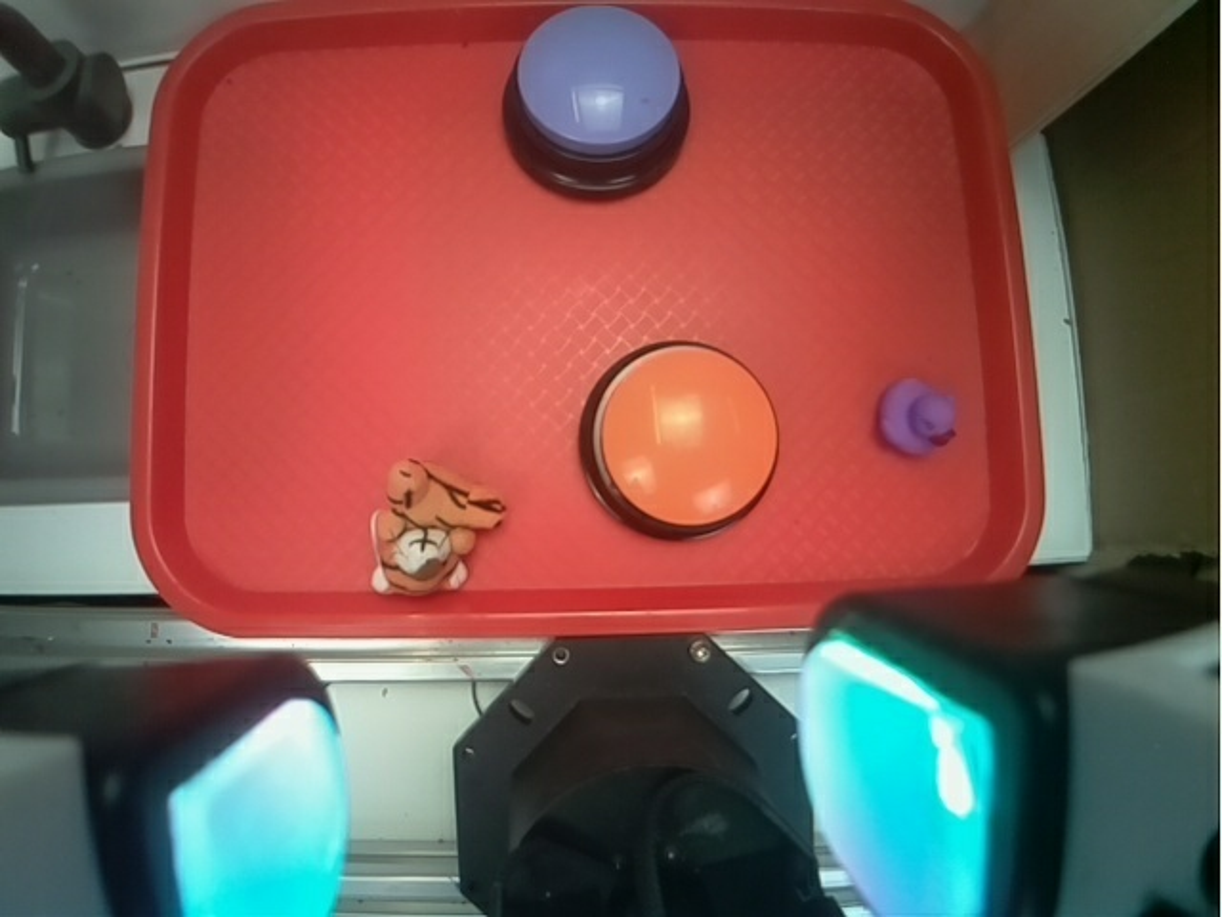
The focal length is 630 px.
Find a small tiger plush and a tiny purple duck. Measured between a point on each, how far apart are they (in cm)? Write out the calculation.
Small tiger plush: at (432, 528), depth ≈ 26.6 cm
Tiny purple duck: at (917, 417), depth ≈ 27.7 cm
Gap across the image ≈ 21.9 cm
Depth gap = 27.7 - 26.6 = 1.1 cm
Total distance = √(gap across the image² + depth gap²) = √(21.9² + 1.1²) = 21.9 cm
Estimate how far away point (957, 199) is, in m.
0.30
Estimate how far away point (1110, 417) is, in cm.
28.3
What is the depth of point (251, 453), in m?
0.28
